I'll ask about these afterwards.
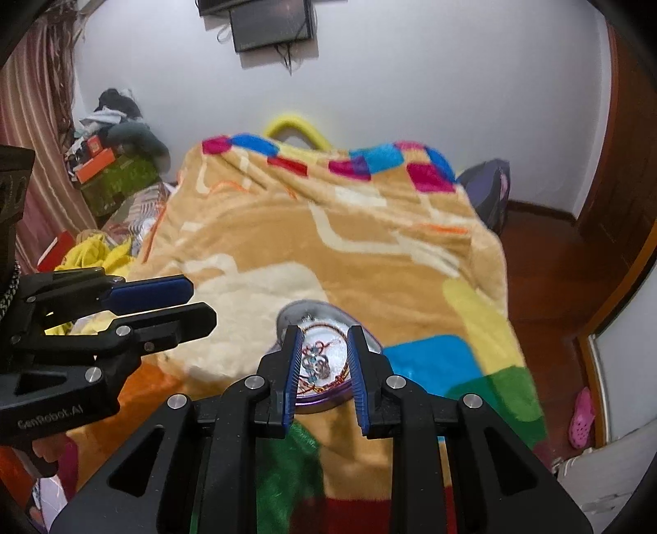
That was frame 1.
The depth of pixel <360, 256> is 30.5 cm.
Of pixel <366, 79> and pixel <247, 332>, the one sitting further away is pixel <366, 79>.
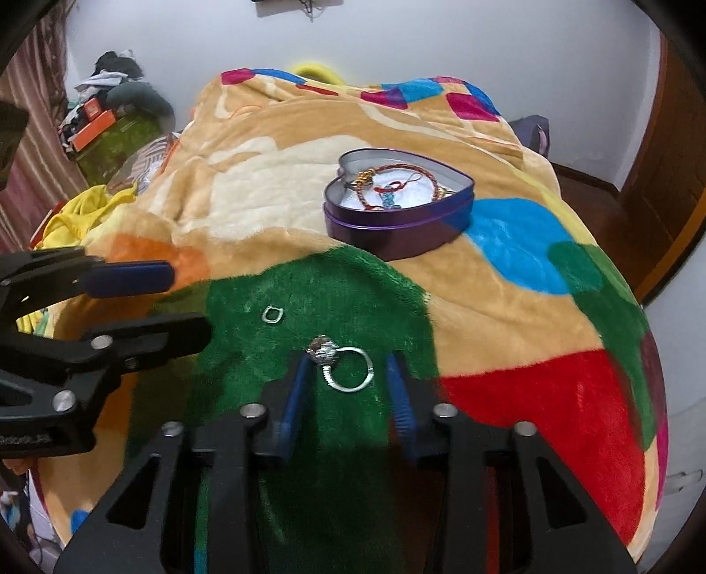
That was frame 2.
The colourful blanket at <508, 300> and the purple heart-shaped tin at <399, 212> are 7.5 cm apart.
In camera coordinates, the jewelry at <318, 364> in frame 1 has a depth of 20.1 cm.
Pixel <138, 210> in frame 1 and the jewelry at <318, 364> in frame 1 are 111.3 cm apart.
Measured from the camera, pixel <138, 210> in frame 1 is 89.0 cm away.
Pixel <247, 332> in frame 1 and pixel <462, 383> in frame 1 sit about 21.8 cm from each other.
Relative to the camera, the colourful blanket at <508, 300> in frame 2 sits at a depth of 12.6 cm.
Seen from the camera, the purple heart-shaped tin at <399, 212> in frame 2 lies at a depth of 13.5 cm.
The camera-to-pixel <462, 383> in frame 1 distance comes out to 18.5 cm.
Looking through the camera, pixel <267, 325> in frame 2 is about 13.3 cm away.
